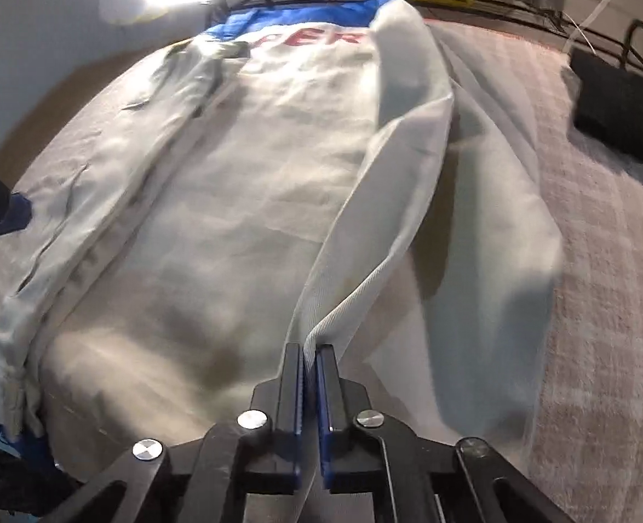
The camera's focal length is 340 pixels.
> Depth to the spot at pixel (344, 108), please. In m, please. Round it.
The spot at pixel (344, 108) sits about 0.28 m away.
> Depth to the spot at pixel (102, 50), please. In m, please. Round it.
The spot at pixel (102, 50) sits about 1.72 m away.
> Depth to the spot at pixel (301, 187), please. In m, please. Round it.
The spot at pixel (301, 187) sits about 0.24 m away.
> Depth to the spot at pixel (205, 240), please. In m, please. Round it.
The spot at pixel (205, 240) sits about 0.23 m away.
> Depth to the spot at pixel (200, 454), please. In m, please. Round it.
The spot at pixel (200, 454) sits about 0.06 m away.
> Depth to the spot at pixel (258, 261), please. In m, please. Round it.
The spot at pixel (258, 261) sits about 0.21 m away.
